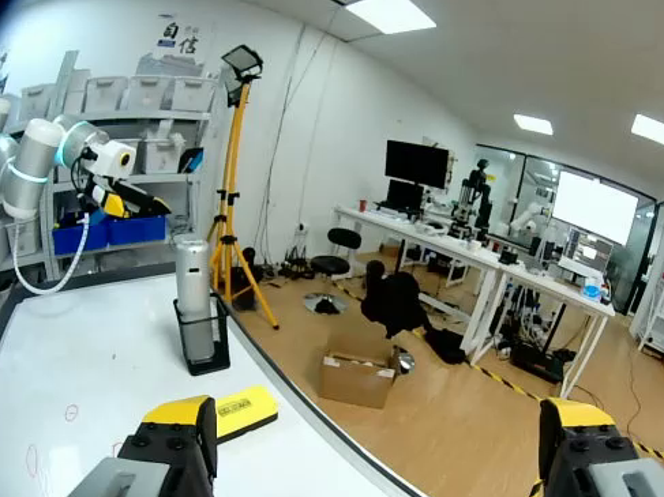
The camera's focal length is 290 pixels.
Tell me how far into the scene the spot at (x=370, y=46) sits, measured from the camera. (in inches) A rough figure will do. 109
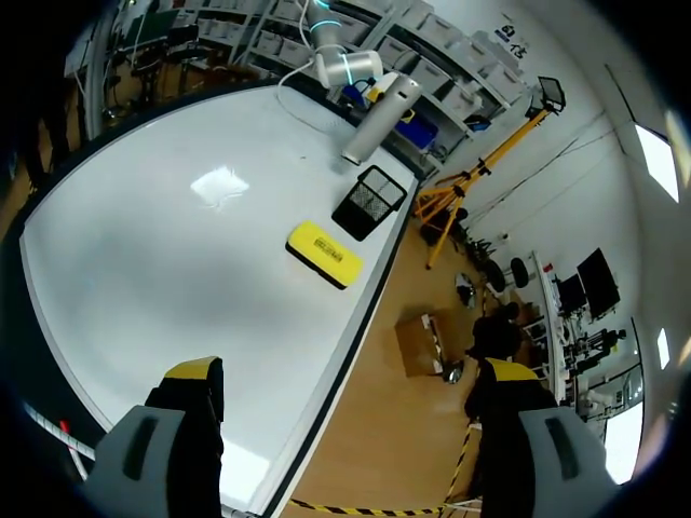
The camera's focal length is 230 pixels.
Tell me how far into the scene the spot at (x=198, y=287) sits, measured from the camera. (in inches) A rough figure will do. 9
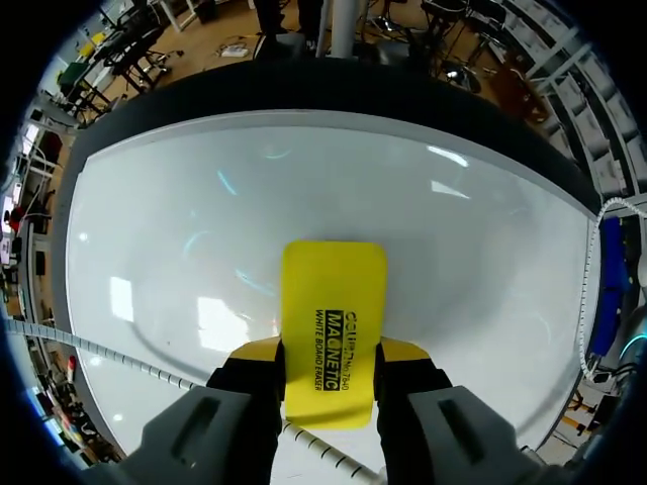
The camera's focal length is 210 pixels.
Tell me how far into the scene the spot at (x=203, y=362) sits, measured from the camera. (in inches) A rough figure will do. 5
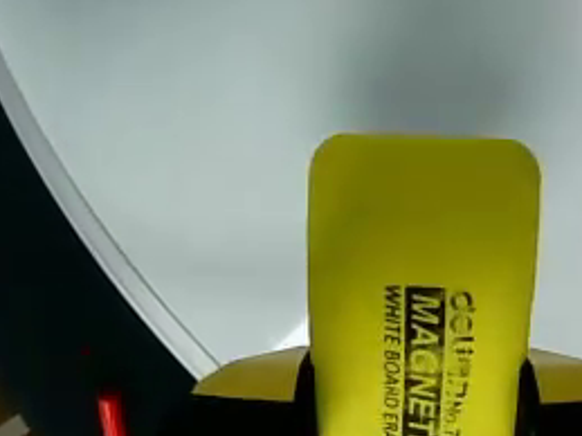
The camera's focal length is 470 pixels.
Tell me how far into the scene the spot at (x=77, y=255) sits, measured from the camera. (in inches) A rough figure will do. 11
